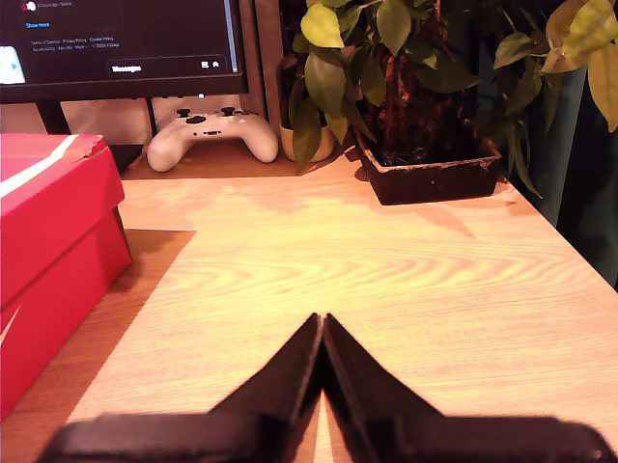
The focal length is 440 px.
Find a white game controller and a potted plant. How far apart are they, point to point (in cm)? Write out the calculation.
White game controller: at (170, 144), depth ≈ 54.0 cm
Potted plant: at (423, 153), depth ≈ 49.6 cm
Gap in the image plane ≈ 30.0 cm
Depth gap = 54.0 - 49.6 = 4.4 cm
Total distance = √(gap in the image plane² + depth gap²) = √(30.0² + 4.4²) = 30.3 cm
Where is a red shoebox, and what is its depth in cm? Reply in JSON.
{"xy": [65, 253], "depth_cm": 29.9}
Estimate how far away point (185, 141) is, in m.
0.552
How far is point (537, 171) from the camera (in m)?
0.507
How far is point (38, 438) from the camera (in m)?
0.249
